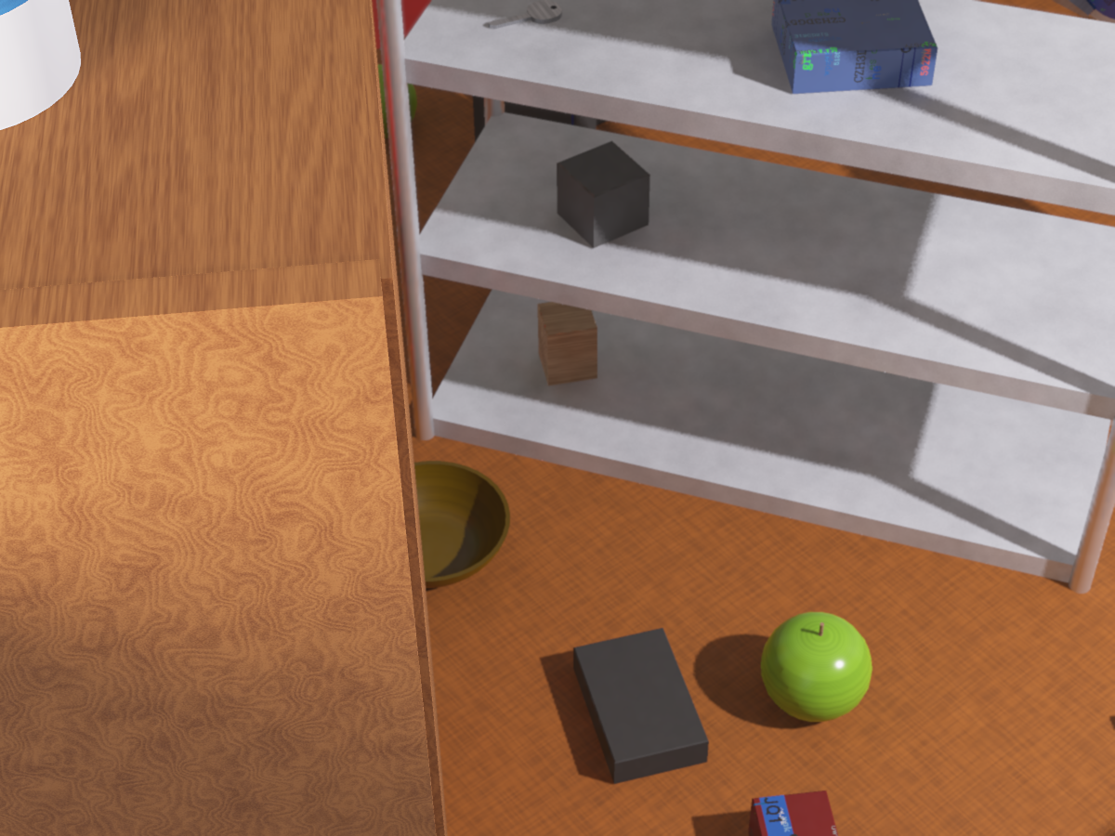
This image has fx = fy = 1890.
Work out how far the box near <639, 705> is from the block near <603, 193>. In m, please.
0.32 meters.
Under 0.7 meters from the camera, the key near <532, 14>? Reply YES or NO.
NO.
How far away from the viewer does the spot at <674, 359> sit in m?
1.38 meters.
Which is nearer in depth, the spot at <911, 458> or the spot at <756, 153>?
The spot at <911, 458>.
